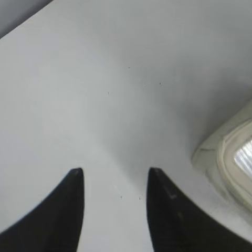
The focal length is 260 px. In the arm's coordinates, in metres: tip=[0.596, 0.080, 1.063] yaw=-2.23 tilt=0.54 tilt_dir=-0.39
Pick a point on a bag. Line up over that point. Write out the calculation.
Bag: at (246, 157)
Spot straight below the gripper: (139, 164)
Offset right in the image ≈ 0.111 m
Offset up in the image ≈ 0.013 m
Image right, in the arm's axes = (cos(yaw), sin(yaw)) = (cos(-2.23), sin(-2.23)) = (-0.612, -0.790)
Image up, in the arm's axes = (-sin(yaw), cos(yaw)) = (0.790, -0.612)
Move = offset right * image right + offset up * image up = 0.111 * (-0.612, -0.790) + 0.013 * (0.790, -0.612) = (-0.058, -0.096) m
New position = tip + move = (0.596, 0.080) + (-0.058, -0.096) = (0.538, -0.016) m
Distance to move = sqrt((-0.058)^2 + (-0.096)^2) = 0.112 m
Already lined up (within 0.02 m)? 0.112 >= 0.02, so no
